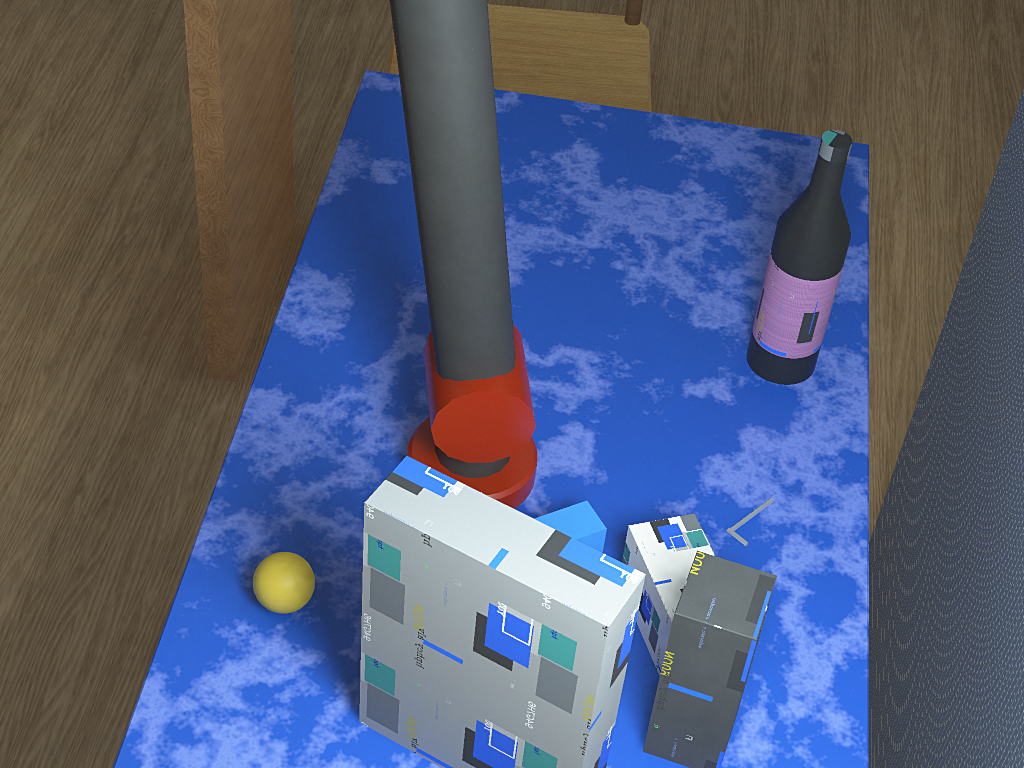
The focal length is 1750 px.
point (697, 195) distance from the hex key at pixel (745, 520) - 0.5 m
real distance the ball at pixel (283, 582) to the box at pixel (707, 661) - 0.4 m
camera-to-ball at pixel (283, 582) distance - 1.6 m
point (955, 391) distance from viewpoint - 2.3 m
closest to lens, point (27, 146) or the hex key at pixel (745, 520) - the hex key at pixel (745, 520)
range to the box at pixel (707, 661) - 1.4 m
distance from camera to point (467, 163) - 1.4 m
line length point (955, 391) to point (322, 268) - 0.8 m
